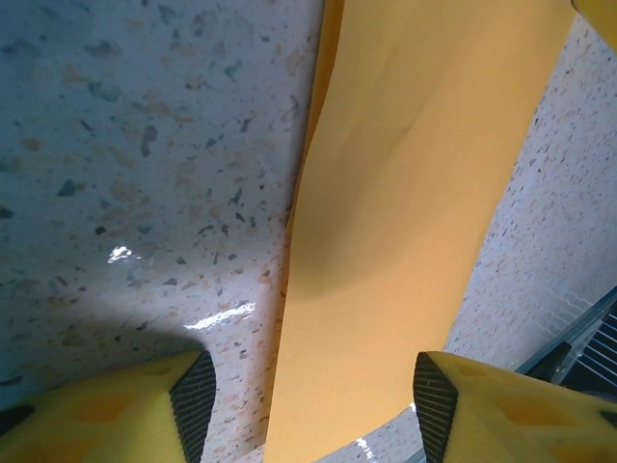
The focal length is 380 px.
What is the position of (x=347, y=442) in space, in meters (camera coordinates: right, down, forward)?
(0.019, 0.101, 0.179)

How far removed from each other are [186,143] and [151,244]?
0.020 m

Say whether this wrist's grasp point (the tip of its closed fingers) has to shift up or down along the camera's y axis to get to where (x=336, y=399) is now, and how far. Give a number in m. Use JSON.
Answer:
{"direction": "down", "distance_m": 0.031}

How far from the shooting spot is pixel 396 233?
114mm

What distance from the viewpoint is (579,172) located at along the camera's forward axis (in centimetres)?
19.2

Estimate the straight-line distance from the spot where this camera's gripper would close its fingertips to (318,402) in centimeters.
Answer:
5.3

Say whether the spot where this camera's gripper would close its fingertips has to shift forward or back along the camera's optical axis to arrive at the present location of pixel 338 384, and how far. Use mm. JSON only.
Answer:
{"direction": "forward", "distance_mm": 47}

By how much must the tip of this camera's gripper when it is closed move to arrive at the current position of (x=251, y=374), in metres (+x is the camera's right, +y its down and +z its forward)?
(-0.018, 0.007, 0.014)

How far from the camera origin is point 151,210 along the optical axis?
0.066 m

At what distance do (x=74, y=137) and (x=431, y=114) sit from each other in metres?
0.081

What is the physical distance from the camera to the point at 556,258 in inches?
9.80

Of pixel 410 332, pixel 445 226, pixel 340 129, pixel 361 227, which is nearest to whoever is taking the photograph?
pixel 340 129

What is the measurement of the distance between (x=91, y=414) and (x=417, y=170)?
3.67 inches

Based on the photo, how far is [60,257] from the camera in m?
0.060

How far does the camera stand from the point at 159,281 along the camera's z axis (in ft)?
0.241

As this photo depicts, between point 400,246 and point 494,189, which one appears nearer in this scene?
point 400,246

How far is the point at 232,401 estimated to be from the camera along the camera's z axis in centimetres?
10.8

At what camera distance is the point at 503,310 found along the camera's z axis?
23.2 centimetres

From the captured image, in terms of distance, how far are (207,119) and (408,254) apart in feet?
0.272

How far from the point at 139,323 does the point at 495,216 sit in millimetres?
139

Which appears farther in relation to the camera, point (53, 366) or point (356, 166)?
point (356, 166)

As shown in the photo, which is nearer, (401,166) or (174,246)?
(174,246)

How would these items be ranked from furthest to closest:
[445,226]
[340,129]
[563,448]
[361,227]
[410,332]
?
[410,332] > [445,226] > [361,227] > [340,129] > [563,448]

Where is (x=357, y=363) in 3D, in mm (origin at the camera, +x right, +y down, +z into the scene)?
(18, 49, 139)

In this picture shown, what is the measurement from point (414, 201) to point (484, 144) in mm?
33

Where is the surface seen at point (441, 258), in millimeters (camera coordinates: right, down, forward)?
(50, 10, 141)

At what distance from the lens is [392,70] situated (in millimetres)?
83
